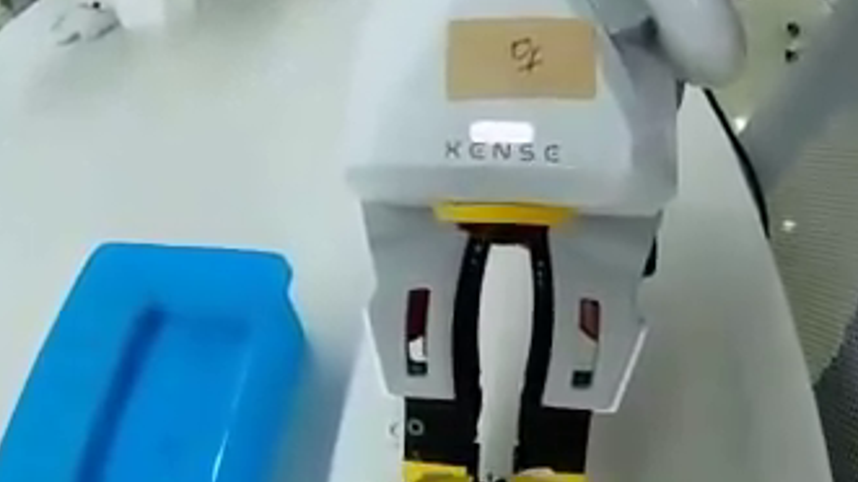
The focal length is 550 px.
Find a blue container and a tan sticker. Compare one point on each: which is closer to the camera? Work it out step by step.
Blue container: pixel (130, 475), depth ≈ 20.2 cm
Tan sticker: pixel (506, 58), depth ≈ 8.8 cm
Depths: 8.8 < 20.2
Answer: tan sticker
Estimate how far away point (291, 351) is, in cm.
24.1
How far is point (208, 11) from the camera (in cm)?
57.5
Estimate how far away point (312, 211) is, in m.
0.328
